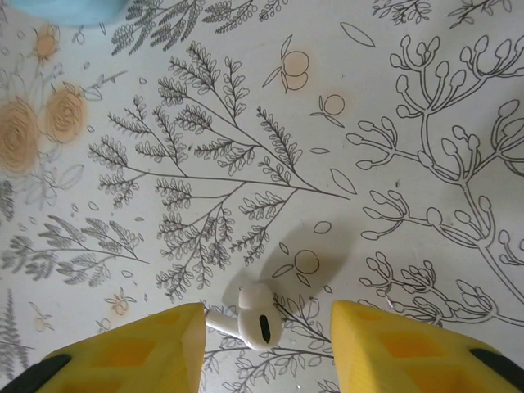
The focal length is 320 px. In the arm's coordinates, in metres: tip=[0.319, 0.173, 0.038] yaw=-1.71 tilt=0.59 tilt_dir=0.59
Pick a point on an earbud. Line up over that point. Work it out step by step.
Earbud: at (257, 327)
Spot straight below the gripper: (295, 293)
Error right in the picture ≈ -0.010 m
Error up in the picture ≈ -0.010 m
Picture right, in the arm's axes = (cos(yaw), sin(yaw)) = (cos(-1.71), sin(-1.71)) = (-0.139, -0.990)
Picture up, in the arm's axes = (-sin(yaw), cos(yaw)) = (0.990, -0.139)
Move = error right × picture right + error up × picture up = -0.010 × (-0.139, -0.990) + (-0.010) × (0.990, -0.139) = (-0.009, 0.011) m
New position = tip + move = (0.319, 0.173) + (-0.009, 0.011) = (0.310, 0.184) m
Length of the move = √((-0.009)² + 0.011²) = 0.014 m
Lined up before the move (within 0.02 m)? 0.014 < 0.02, so yes
